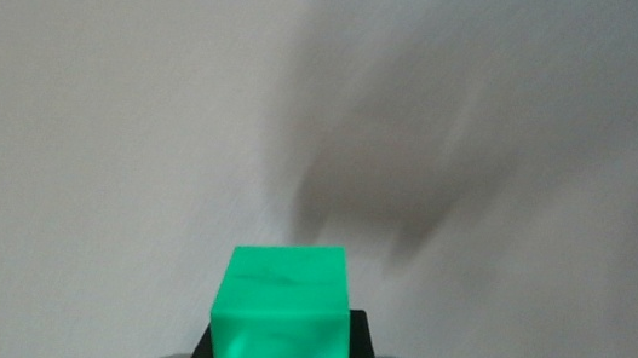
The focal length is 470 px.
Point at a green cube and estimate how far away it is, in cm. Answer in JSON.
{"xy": [281, 333], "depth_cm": 11.4}
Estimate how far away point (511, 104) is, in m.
0.168
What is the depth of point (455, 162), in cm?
17.8
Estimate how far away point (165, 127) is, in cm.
19.9
